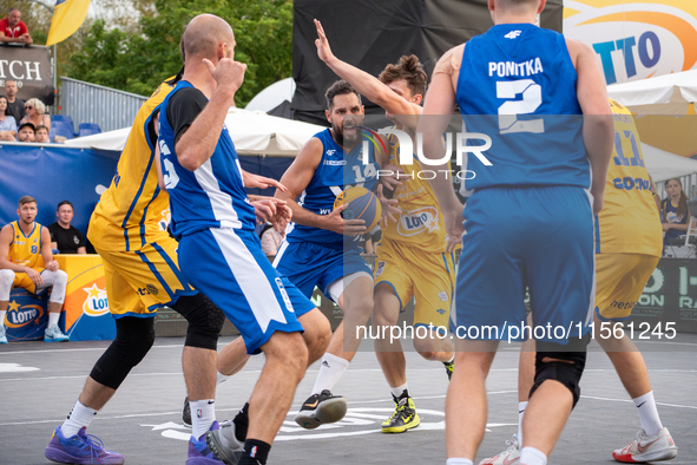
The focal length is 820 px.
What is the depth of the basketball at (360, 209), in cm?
533.2
